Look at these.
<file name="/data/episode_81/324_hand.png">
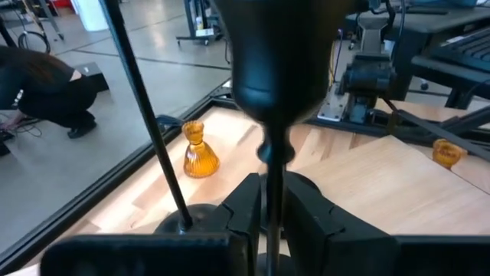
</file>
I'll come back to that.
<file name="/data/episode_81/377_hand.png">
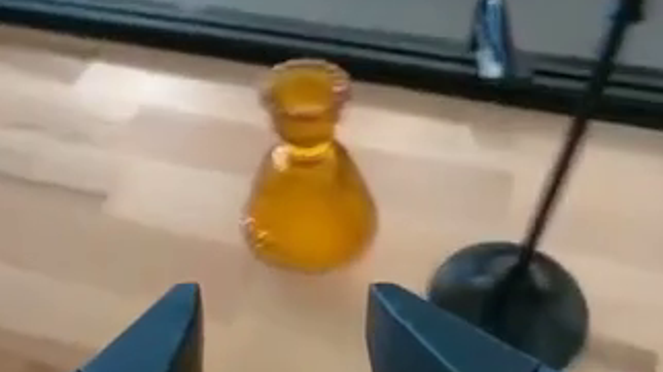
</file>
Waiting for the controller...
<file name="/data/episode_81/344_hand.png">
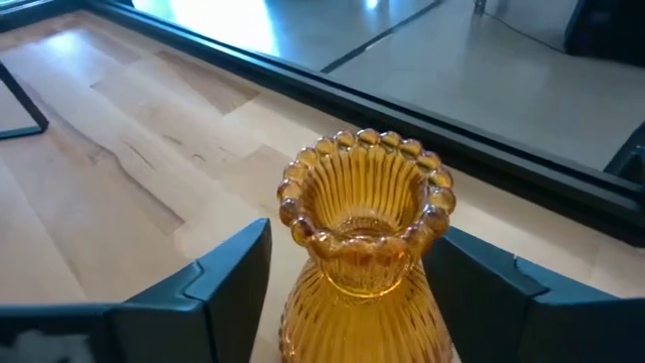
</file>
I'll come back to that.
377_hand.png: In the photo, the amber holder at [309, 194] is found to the right of the gripper.
